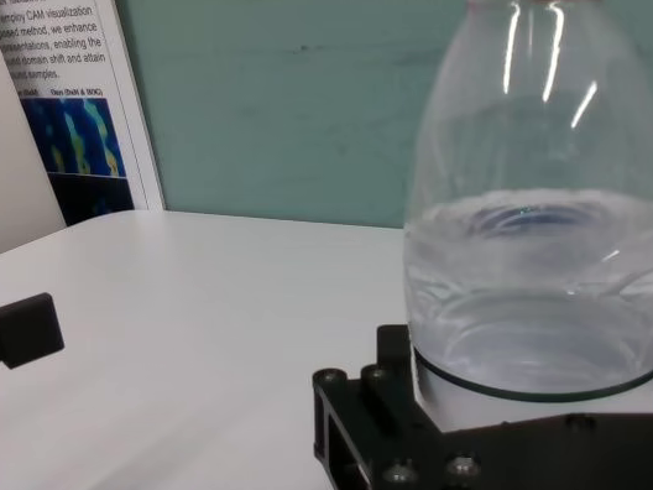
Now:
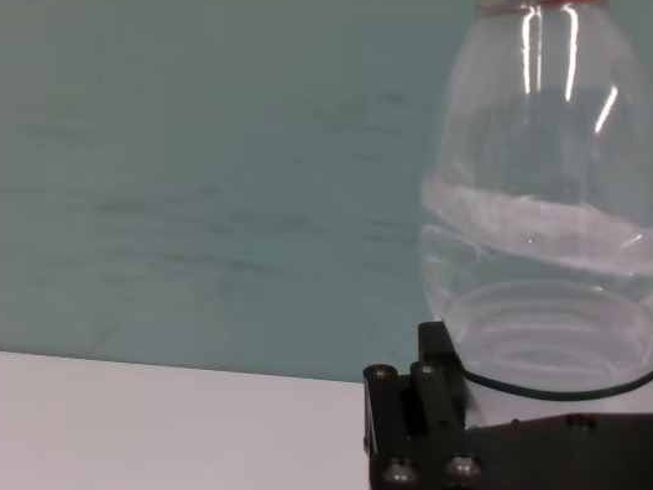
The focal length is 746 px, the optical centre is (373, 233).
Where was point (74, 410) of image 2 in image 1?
[395, 276]
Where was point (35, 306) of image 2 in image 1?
[336, 174]
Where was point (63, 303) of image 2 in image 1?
[365, 170]
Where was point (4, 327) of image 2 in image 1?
[306, 197]
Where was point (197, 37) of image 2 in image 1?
out of view
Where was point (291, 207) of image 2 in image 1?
[635, 37]
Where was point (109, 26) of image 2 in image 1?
out of view
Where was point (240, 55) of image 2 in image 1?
out of view
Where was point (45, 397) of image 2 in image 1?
[360, 264]
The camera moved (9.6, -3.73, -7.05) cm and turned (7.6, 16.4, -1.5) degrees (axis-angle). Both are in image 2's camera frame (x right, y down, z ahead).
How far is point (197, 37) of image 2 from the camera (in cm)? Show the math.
In image 1: out of view, so can't triangulate
Depth by eye ≈ 61.4 cm
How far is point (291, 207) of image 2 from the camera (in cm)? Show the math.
In image 1: (635, 37)
Lens distortion: small
With the camera's turn undone = (635, 37) rotated by (-7.6, -16.4, 1.5) degrees = (411, 152)
Disparity in x = 411 - 291 = 120 px
Pixels from centre = 411 - 373 = 38 px
Depth = (focal length × move right - pixels from centre × move ahead) / disparity = (746 × 9.6 - 38 × (-7.05)) / 120 = (7161.6 - (-267.9)) / 120 = 7429.5 / 120 = 61.9 cm
